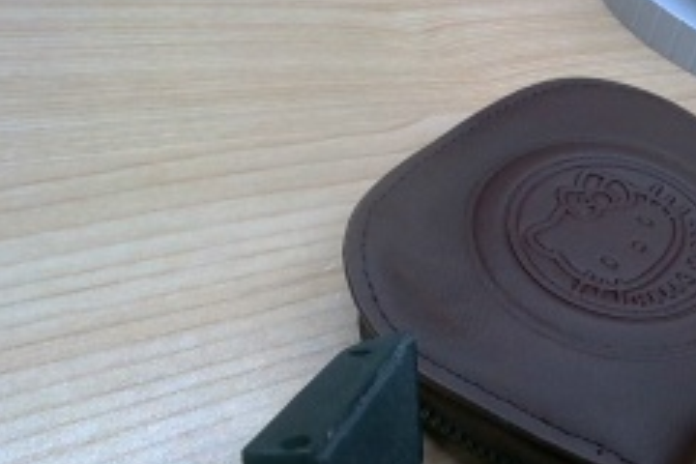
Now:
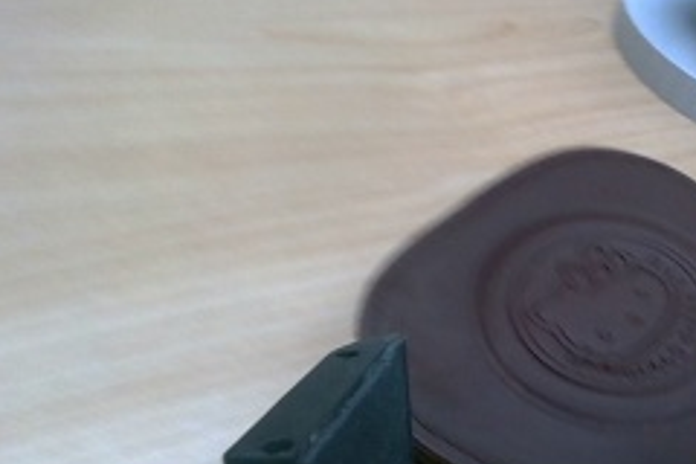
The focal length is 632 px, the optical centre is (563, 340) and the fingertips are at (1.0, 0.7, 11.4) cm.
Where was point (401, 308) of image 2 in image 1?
[393, 237]
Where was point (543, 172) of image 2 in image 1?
[535, 100]
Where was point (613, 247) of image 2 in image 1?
[613, 176]
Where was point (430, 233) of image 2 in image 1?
[420, 162]
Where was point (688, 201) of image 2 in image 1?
[688, 132]
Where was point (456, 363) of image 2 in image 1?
[454, 290]
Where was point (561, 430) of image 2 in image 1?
[570, 357]
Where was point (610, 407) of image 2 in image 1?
[620, 334]
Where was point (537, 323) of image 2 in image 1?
[538, 250]
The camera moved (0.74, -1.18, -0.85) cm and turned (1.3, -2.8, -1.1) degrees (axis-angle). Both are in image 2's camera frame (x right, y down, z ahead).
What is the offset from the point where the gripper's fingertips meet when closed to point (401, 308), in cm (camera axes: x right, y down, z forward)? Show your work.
Match in image 1: (393, 237)
Lens distortion: small
Corrected for the turn = (393, 237) rotated by (-1.3, 2.8, 1.1) degrees = (428, 250)
Disparity in y = 250 - 308 = -58 px
Pixels from centre = 250 - 340 = -90 px
Depth = (focal length · move down - pixels from centre · move ahead) / disparity = (632 · (-1.18) - (-90) · (-0.85)) / (-58) = (-745.76 - 76.5) / (-58) = -822.26 / (-58) = 14.2 cm
Right of the camera = (x - centre x) · depth / focal length = (401 - 563) · 14.2 / 632 = -3.6 cm
Down from the camera = (y - centre y) · depth / focal length = (308 - 340) · 14.2 / 632 = -0.7 cm
Offset = (right, down, depth) - fingertips = (-3.6, -0.7, 14.2) - (1.0, 0.7, 11.4) = (-4.6, -1.4, 2.8) cm
Is that point where the fingertips would close? no
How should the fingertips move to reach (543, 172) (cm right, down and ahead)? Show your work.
Match in image 1: (535, 100)
Lens distortion: small
Corrected for the turn = (535, 100) rotated by (-1.3, 2.8, 1.1) degrees = (570, 116)
Disparity in y = 116 - 172 = -56 px
Pixels from centre = 116 - 340 = -224 px
Depth = (focal length · move down - pixels from centre · move ahead) / disparity = (632 · (-1.18) - (-224) · (-0.85)) / (-56) = (-745.76 - 190.4) / (-56) = -936.16 / (-56) = 16.7 cm
Right of the camera = (x - centre x) · depth / focal length = (543 - 563) · 16.7 / 632 = -0.5 cm
Down from the camera = (y - centre y) · depth / focal length = (172 - 340) · 16.7 / 632 = -4.4 cm
Offset = (right, down, depth) - fingertips = (-0.5, -4.4, 16.7) - (1.0, 0.7, 11.4) = (-1.5, -5.1, 5.3) cm
Is that point where the fingertips would close? no
